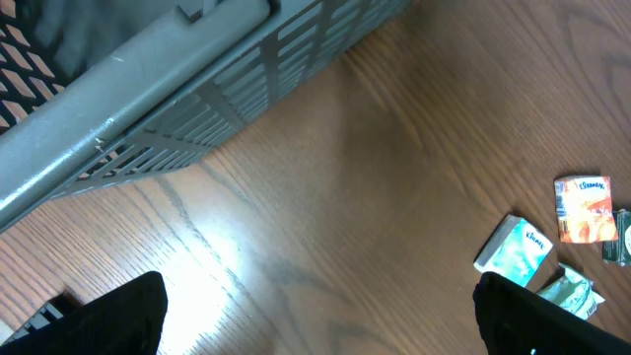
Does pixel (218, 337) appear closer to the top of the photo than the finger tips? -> no
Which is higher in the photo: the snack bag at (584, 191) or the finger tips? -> the snack bag at (584, 191)
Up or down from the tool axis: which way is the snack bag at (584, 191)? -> down
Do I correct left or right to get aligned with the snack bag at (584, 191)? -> right
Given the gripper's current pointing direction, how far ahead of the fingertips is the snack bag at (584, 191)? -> 24.2cm
